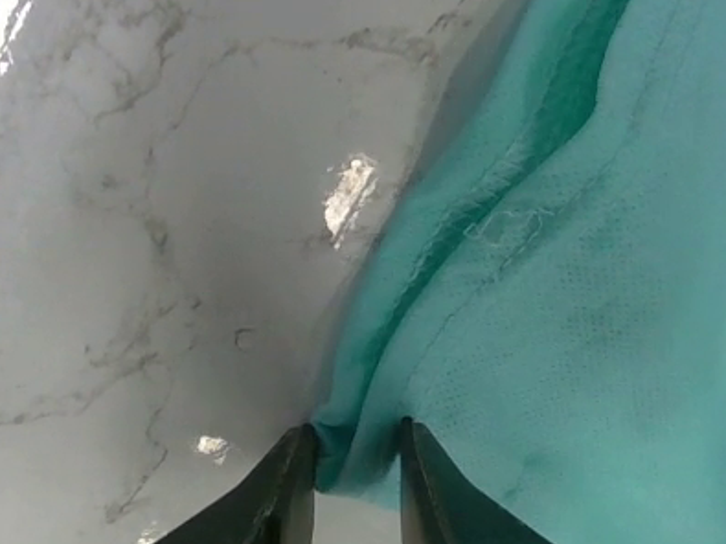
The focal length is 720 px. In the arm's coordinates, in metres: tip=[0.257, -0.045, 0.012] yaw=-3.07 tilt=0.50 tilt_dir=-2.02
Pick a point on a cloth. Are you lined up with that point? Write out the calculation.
Cloth: at (651, 300)
Spot straight below the gripper: (352, 442)
Offset right in the image: about 0.067 m
Offset up in the image: about 0.024 m
Image right, in the arm's axes = (cos(yaw), sin(yaw)) = (cos(-3.07), sin(-3.07)) = (-0.997, -0.072)
Image up, in the arm's axes = (-sin(yaw), cos(yaw)) = (0.072, -0.997)
Move = offset right * image right + offset up * image up = 0.067 * (-0.997, -0.072) + 0.024 * (0.072, -0.997) = (-0.065, -0.029) m
Goal = tip + move = (0.257, -0.045) + (-0.065, -0.029) = (0.192, -0.074) m
Length of the move = sqrt((-0.065)^2 + (-0.029)^2) = 0.071 m
Lined up (within 0.02 m)? 0.071 >= 0.02, so no
